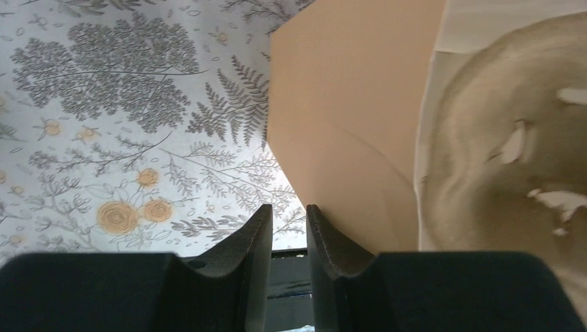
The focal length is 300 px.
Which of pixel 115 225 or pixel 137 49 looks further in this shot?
pixel 115 225

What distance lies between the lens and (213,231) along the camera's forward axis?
0.347 m

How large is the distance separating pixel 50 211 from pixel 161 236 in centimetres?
10.8

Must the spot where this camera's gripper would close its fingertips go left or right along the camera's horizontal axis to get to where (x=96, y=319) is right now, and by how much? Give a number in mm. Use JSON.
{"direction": "left", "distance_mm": 18}

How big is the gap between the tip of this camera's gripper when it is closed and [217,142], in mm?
191

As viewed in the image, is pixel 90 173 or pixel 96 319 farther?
pixel 90 173

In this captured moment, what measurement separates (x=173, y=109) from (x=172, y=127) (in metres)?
0.018

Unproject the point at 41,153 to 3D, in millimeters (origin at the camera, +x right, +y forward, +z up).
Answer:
(-241, 280, 15)

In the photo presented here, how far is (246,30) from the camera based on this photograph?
0.289 meters

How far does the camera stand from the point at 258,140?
0.326 metres

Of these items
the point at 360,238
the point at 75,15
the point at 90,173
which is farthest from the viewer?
the point at 90,173

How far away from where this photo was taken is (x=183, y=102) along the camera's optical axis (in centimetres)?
29.6

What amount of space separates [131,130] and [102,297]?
302 mm

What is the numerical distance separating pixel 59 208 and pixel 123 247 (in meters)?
0.074

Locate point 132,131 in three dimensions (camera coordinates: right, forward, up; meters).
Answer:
(-0.161, 0.293, 0.037)

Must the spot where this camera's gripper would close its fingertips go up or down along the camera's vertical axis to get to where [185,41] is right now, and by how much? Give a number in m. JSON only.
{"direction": "up", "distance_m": 0.140}

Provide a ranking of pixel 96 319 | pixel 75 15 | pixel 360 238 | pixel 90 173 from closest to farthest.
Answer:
pixel 96 319 → pixel 360 238 → pixel 75 15 → pixel 90 173

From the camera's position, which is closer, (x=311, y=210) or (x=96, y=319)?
(x=96, y=319)

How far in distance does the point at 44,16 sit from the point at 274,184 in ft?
0.844

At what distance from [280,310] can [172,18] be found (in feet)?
1.204

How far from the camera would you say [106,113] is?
283 millimetres

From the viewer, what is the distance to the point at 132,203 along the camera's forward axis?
0.315 metres

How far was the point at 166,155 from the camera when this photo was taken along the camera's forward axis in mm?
308

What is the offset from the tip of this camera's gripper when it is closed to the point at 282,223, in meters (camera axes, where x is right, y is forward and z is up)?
(-0.013, 0.216, -0.047)

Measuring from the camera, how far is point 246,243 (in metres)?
0.092

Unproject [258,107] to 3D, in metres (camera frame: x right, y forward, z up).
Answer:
(-0.039, 0.315, 0.065)

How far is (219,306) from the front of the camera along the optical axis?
0.174 feet
